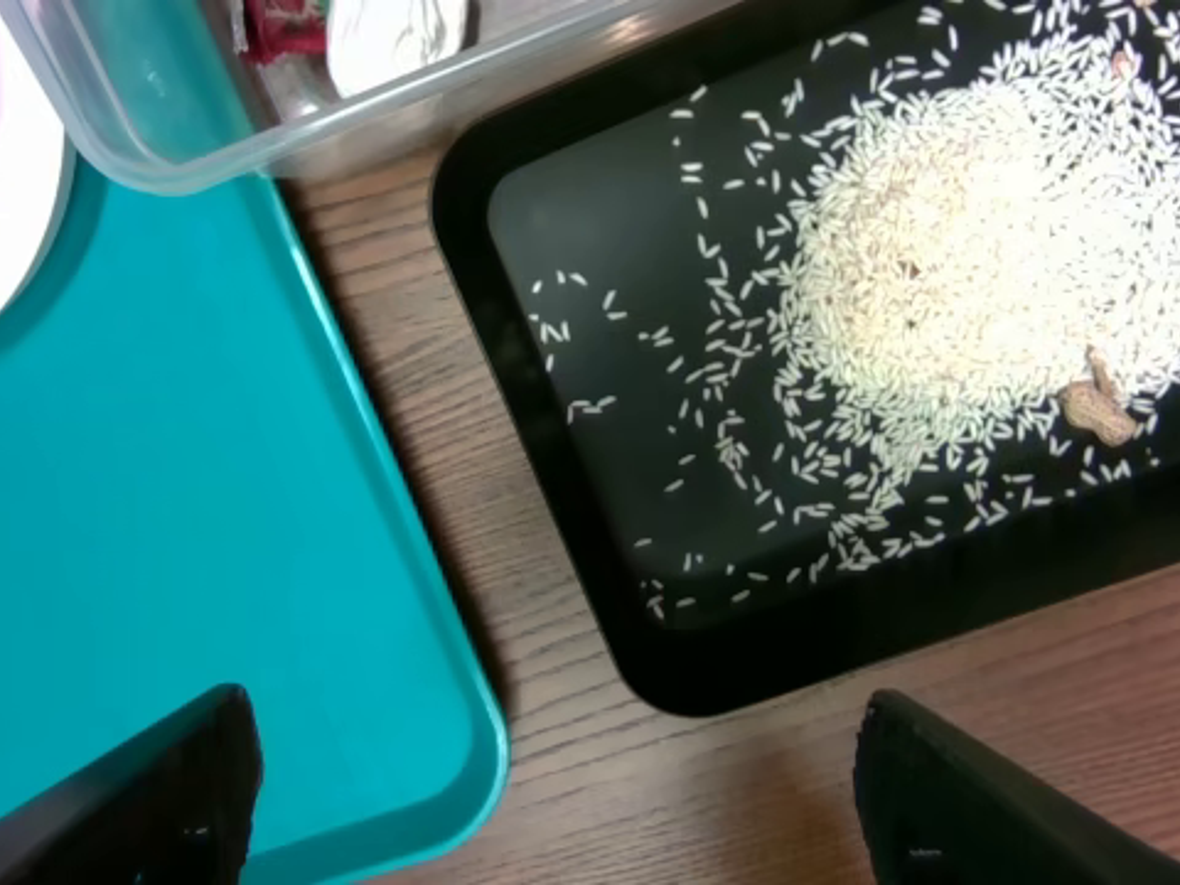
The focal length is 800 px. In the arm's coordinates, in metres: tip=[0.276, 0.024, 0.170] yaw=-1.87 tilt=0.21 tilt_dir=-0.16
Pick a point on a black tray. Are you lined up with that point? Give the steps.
Black tray: at (542, 175)
Spot straight below the gripper: (571, 427)
Gap right in the image ≈ -0.010 m
Gap up in the image ≈ 0.080 m
Image right, in the arm's axes = (cos(yaw), sin(yaw)) = (cos(-1.87), sin(-1.87)) = (-0.295, -0.956)
Image up, in the arm's axes = (-sin(yaw), cos(yaw)) = (0.956, -0.295)
Move = gap right · image right + gap up · image up = -0.010 · (-0.295, -0.956) + 0.080 · (0.956, -0.295) = (0.079, -0.014) m
New position = tip + move = (0.276, 0.024) + (0.079, -0.014) = (0.355, 0.010) m
Distance to move = √(0.079² + (-0.014)²) = 0.080 m
Lined up (within 0.02 m)? 0.080 ≥ 0.02, so no
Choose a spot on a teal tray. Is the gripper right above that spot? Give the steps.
Teal tray: at (99, 527)
Spot straight below the gripper: (571, 427)
Gap right in the image ≈ -0.167 m
Gap up in the image ≈ -0.040 m
Image right, in the arm's axes = (cos(yaw), sin(yaw)) = (cos(-1.87), sin(-1.87)) = (-0.295, -0.956)
Image up, in the arm's axes = (-sin(yaw), cos(yaw)) = (0.956, -0.295)
Move = gap right · image right + gap up · image up = -0.167 · (-0.295, -0.956) + (-0.040) · (0.956, -0.295) = (0.011, 0.171) m
New position = tip + move = (0.276, 0.024) + (0.011, 0.171) = (0.287, 0.195) m
Distance to move = √(0.011² + 0.171²) = 0.171 m
Lined up (within 0.02 m)? 0.171 ≥ 0.02, so no
